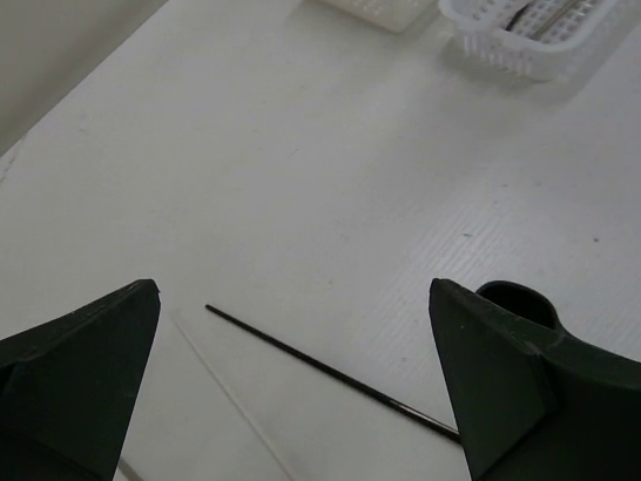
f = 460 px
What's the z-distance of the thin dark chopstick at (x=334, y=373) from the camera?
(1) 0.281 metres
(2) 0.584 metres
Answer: (1)
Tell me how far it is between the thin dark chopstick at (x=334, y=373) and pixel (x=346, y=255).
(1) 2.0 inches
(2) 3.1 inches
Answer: (2)
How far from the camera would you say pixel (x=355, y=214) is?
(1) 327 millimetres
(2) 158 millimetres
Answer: (1)
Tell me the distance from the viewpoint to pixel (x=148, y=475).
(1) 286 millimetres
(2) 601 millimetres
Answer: (1)
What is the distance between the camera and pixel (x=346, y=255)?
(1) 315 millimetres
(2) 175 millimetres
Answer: (1)
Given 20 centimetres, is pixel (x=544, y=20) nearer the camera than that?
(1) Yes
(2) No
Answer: (2)
